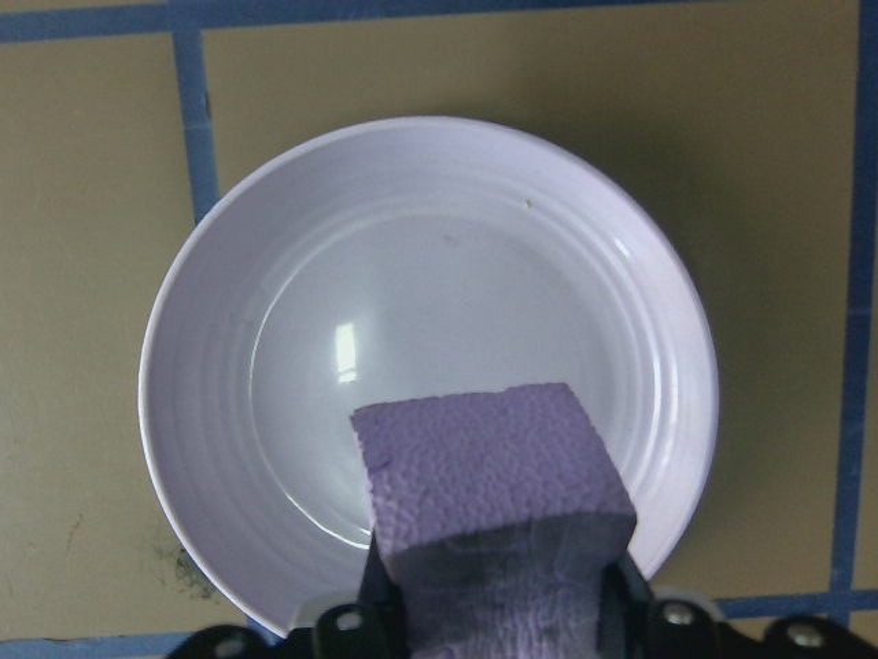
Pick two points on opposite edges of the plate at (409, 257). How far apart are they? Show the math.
True size ≈ 19.3 cm
Edges: (139, 407), (704, 318)
Size in the image = √((704 - 139)² + (407 - 318)²) = 572 px
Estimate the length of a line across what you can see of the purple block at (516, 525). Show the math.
True size ≈ 5.3 cm
Edges: (378, 544), (632, 511)
Size in the image = √((632 - 378)² + (544 - 511)²) = 256 px
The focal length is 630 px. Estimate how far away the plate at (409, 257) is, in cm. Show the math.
Depth = focal length · true size / size in the image = 630 · 19.3 / 572 = 21.3 cm
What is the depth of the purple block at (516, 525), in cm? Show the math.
Depth = focal length · true size / size in the image = 630 · 5.3 / 256 = 13.0 cm
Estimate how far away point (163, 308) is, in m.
0.210
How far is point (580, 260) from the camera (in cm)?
22.9
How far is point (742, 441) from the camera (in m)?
0.247
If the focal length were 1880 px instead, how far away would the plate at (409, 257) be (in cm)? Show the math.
Depth = focal length · true size / size in the image = 1880 · 19.3 / 572 = 63.4 cm
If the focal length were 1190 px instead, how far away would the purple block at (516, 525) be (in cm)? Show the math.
Depth = focal length · true size / size in the image = 1190 · 5.3 / 256 = 24.6 cm
